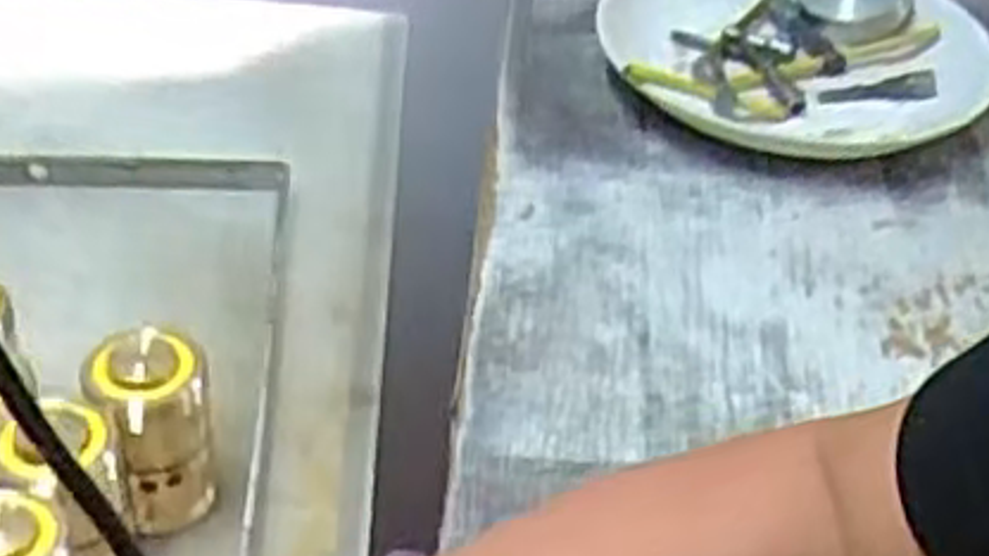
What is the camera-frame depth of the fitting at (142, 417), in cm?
50.0
